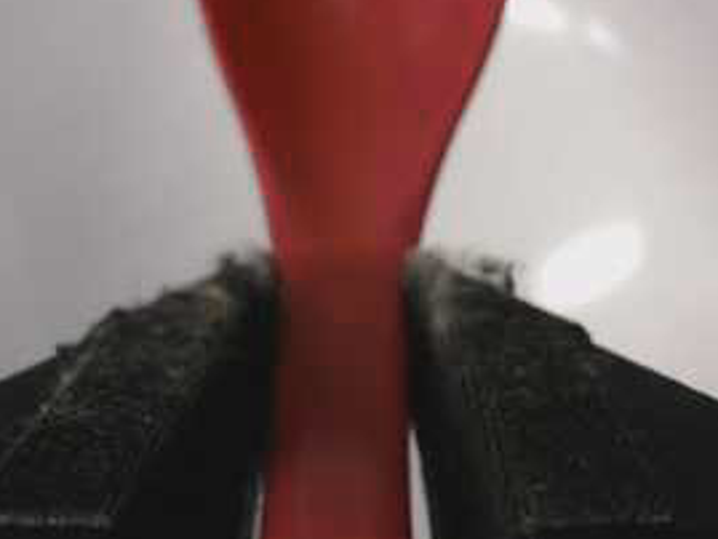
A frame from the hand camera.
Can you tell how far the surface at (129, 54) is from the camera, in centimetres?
~26.6 centimetres

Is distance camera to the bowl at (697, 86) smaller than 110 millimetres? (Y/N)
N

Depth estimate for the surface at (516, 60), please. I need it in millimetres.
~269 millimetres

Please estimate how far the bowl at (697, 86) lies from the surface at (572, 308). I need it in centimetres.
~4.1 centimetres

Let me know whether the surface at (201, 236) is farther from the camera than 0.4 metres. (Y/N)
N

